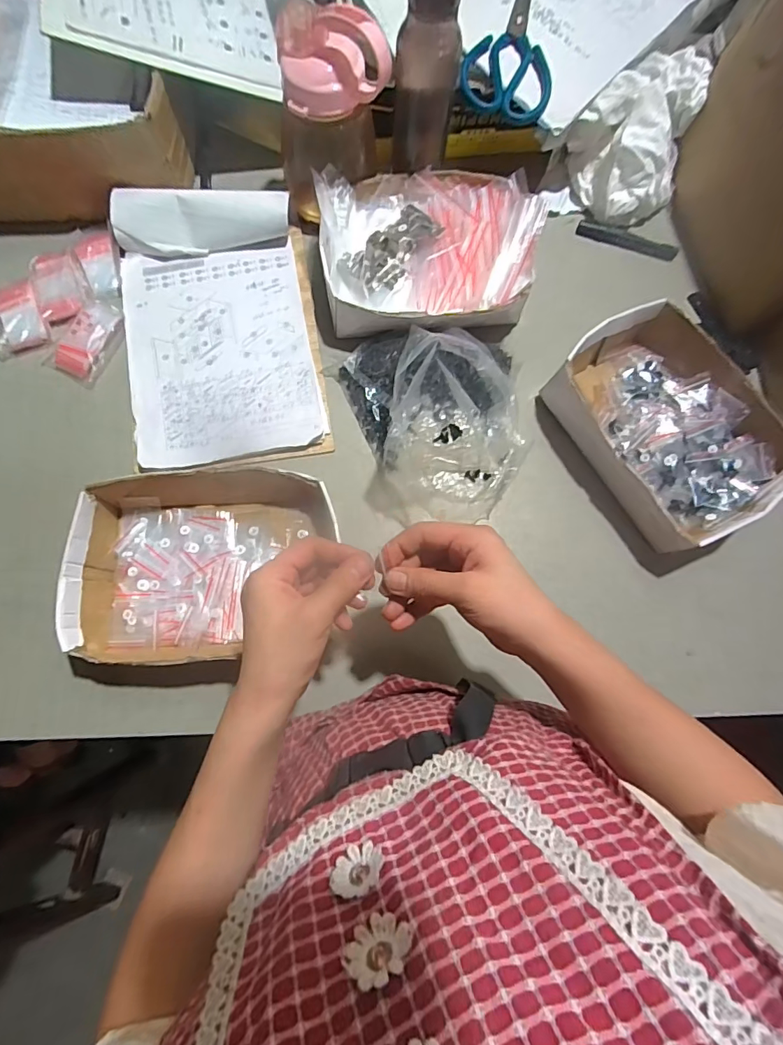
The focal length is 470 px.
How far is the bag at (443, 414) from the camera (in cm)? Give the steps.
Edges: (414, 326), (414, 524)
True size ≈ 21.2 cm
Apparent size = 524 - 326 = 198 px
Distance = focal length × true size / apparent size = 470 × 21.2 / 198 = 50.3 cm
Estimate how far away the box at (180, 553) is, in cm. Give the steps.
Edges: (66, 539), (339, 539)
True size ≈ 27.5 cm
Apparent size = 339 - 66 = 273 px
Distance = focal length × true size / apparent size = 470 × 27.5 / 273 = 47.3 cm
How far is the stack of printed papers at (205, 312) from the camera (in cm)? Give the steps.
Edges: (201, 190), (233, 463)
True size ≈ 32.3 cm
Apparent size = √((233 - 201)² + (463 - 190)²) = 275 px
Distance = focal length × true size / apparent size = 470 × 32.3 / 275 = 55.2 cm
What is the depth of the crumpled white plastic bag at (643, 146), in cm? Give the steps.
Edges: (689, 46), (625, 226)
True size ≈ 24.9 cm
Apparent size = √((689 - 625)² + (226 - 46)²) = 191 px
Distance = focal length × true size / apparent size = 470 × 24.9 / 191 = 61.3 cm
